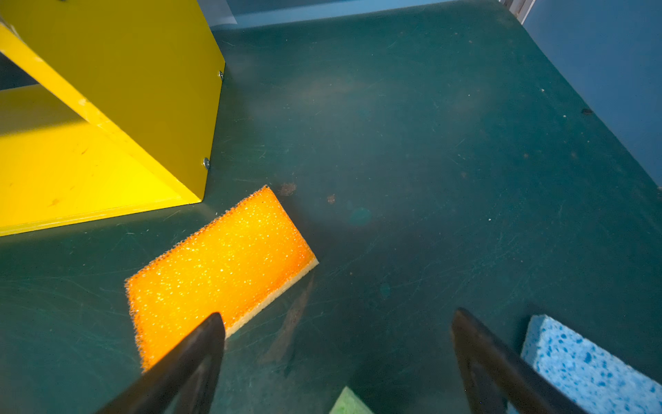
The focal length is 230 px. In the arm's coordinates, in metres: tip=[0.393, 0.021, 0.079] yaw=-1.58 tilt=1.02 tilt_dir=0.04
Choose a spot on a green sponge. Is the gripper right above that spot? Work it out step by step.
Green sponge: at (352, 401)
Spot straight below the gripper: (337, 332)
Gap right in the picture ≈ 0.008 m
Gap up in the picture ≈ -0.034 m
Picture right, in the arm's axes = (cos(yaw), sin(yaw)) = (cos(-1.58), sin(-1.58)) = (-0.009, -1.000)
Picture up, in the arm's axes = (-sin(yaw), cos(yaw)) = (1.000, -0.009)
Move = gap right × picture right + gap up × picture up = 0.008 × (-0.009, -1.000) + (-0.034) × (1.000, -0.009) = (-0.034, -0.008) m
Goal = tip + move = (0.393, 0.021) + (-0.034, -0.008) = (0.359, 0.013) m
Length of the move = √((-0.034)² + (-0.008)²) = 0.035 m
Lined up (within 0.02 m)? 0.035 ≥ 0.02, so no
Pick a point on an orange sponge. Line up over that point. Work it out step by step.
Orange sponge: at (226, 272)
Spot straight below the gripper: (337, 332)
Gap right in the picture ≈ -0.074 m
Gap up in the picture ≈ 0.032 m
Picture right, in the arm's axes = (cos(yaw), sin(yaw)) = (cos(-1.58), sin(-1.58)) = (-0.009, -1.000)
Picture up, in the arm's axes = (-sin(yaw), cos(yaw)) = (1.000, -0.009)
Move = gap right × picture right + gap up × picture up = -0.074 × (-0.009, -1.000) + 0.032 × (1.000, -0.009) = (0.033, 0.074) m
Goal = tip + move = (0.393, 0.021) + (0.033, 0.074) = (0.426, 0.095) m
Length of the move = √(0.033² + 0.074²) = 0.081 m
Lined up before the move (within 0.02 m)? 0.081 ≥ 0.02, so no
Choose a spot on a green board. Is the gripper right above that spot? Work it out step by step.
Green board: at (472, 196)
Spot straight below the gripper: (337, 332)
Gap right in the picture ≈ 0.113 m
Gap up in the picture ≈ 0.091 m
Picture right, in the arm's axes = (cos(yaw), sin(yaw)) = (cos(-1.58), sin(-1.58)) = (-0.009, -1.000)
Picture up, in the arm's axes = (-sin(yaw), cos(yaw)) = (1.000, -0.009)
Move = gap right × picture right + gap up × picture up = 0.113 × (-0.009, -1.000) + 0.091 × (1.000, -0.009) = (0.090, -0.114) m
Goal = tip + move = (0.393, 0.021) + (0.090, -0.114) = (0.483, -0.093) m
Length of the move = √(0.090² + (-0.114)²) = 0.145 m
Lined up (within 0.02 m)? 0.145 ≥ 0.02, so no
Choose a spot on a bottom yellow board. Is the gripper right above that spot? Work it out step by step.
Bottom yellow board: at (70, 178)
Spot straight below the gripper: (337, 332)
Gap right in the picture ≈ -0.251 m
Gap up in the picture ≈ 0.119 m
Picture right, in the arm's axes = (cos(yaw), sin(yaw)) = (cos(-1.58), sin(-1.58)) = (-0.009, -1.000)
Picture up, in the arm's axes = (-sin(yaw), cos(yaw)) = (1.000, -0.009)
Move = gap right × picture right + gap up × picture up = -0.251 × (-0.009, -1.000) + 0.119 × (1.000, -0.009) = (0.121, 0.250) m
Goal = tip + move = (0.393, 0.021) + (0.121, 0.250) = (0.514, 0.271) m
Length of the move = √(0.121² + 0.250²) = 0.278 m
Lined up (within 0.02 m)? 0.278 ≥ 0.02, so no
